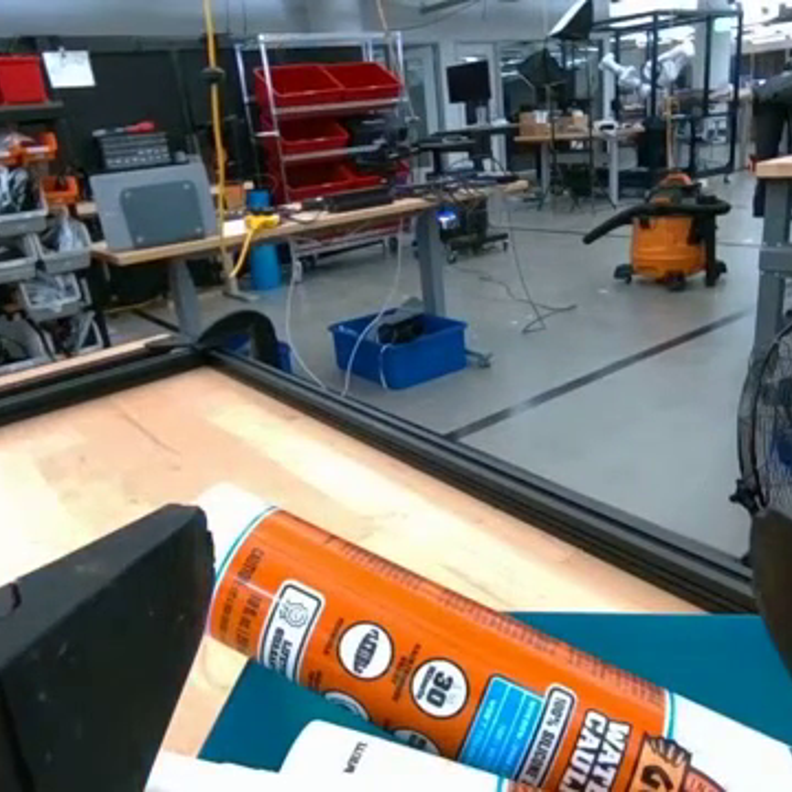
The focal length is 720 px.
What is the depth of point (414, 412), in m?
2.65
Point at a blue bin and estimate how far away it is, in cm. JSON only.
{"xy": [397, 364], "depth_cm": 285.5}
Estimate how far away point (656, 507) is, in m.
1.91
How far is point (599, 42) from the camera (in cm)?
492.2
